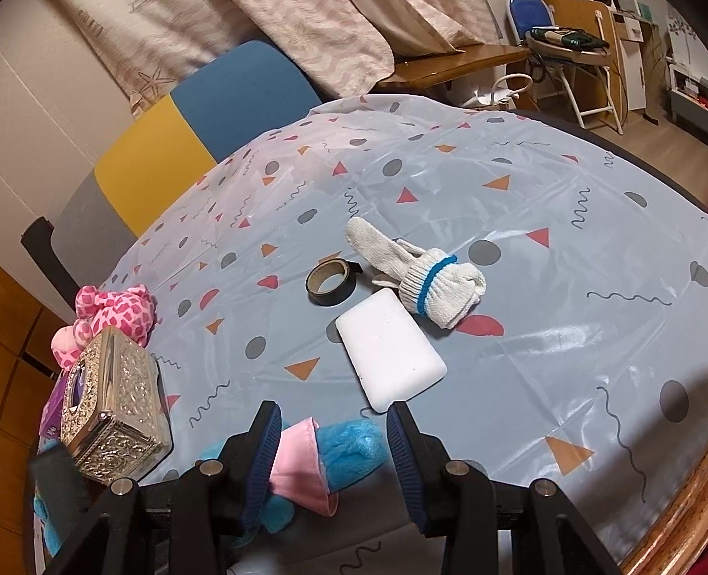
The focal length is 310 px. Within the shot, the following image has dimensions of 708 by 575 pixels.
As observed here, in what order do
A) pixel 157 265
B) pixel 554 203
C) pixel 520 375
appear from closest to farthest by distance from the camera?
pixel 520 375 < pixel 554 203 < pixel 157 265

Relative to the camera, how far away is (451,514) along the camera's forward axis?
0.059m

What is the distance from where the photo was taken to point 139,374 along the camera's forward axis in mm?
291

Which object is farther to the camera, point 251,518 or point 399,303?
point 399,303

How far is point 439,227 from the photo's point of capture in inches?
12.30

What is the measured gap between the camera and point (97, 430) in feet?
0.629

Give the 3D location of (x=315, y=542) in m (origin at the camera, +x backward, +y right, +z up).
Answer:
(-0.154, -0.024, -0.171)

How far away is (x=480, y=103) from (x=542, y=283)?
80.1 centimetres

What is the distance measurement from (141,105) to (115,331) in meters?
1.031

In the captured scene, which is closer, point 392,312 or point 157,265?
point 392,312

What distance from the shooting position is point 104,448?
200 mm

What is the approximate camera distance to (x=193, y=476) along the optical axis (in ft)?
0.201

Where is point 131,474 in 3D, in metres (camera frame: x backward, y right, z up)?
(-0.228, -0.248, -0.201)

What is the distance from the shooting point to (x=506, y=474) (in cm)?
14.4

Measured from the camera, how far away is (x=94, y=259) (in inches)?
33.03

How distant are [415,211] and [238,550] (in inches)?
14.81

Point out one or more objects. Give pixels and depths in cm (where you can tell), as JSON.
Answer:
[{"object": "white knitted glove", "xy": [420, 272], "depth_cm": 22.5}, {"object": "black tape roll", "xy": [330, 281]}, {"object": "white sponge block", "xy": [389, 346], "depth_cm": 22.1}, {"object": "pink spotted plush", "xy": [113, 312], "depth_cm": 36.0}, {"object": "silver embossed tissue box", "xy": [113, 417], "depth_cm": 20.2}, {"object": "patterned blue tablecloth", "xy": [566, 301], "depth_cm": 20.1}]

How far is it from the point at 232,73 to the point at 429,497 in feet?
3.470
